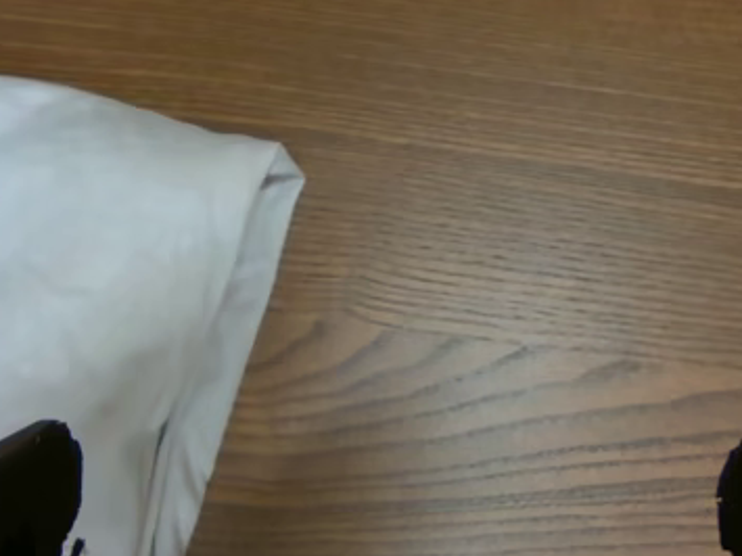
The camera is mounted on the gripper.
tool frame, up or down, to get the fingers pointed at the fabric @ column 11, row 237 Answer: down
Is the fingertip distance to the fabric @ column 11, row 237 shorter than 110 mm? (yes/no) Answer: no
